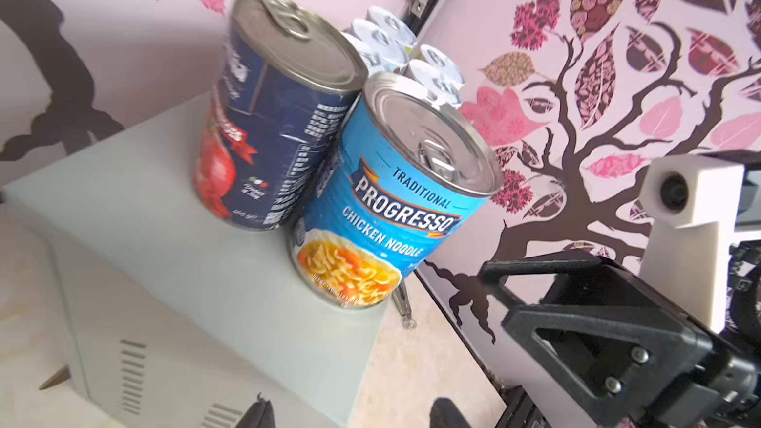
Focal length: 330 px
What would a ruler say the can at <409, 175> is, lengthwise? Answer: 13 cm
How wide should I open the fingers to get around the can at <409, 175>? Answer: 7 cm
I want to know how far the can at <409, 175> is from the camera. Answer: 14 cm
